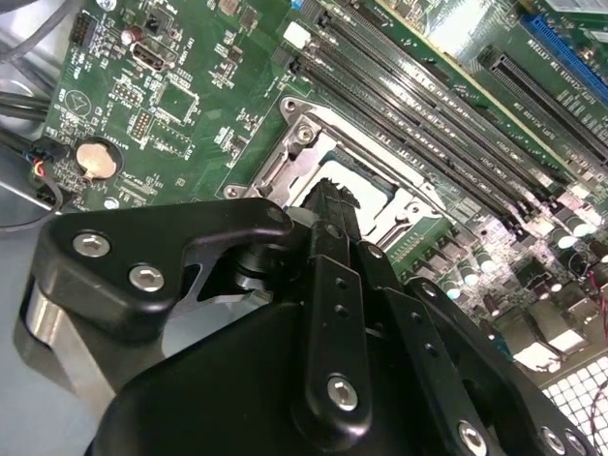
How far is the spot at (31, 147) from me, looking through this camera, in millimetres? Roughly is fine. 183
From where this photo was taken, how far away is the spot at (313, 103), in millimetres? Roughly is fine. 177
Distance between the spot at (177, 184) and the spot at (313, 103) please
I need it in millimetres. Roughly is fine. 84
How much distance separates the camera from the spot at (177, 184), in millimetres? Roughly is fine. 204
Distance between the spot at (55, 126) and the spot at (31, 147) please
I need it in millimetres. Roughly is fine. 16
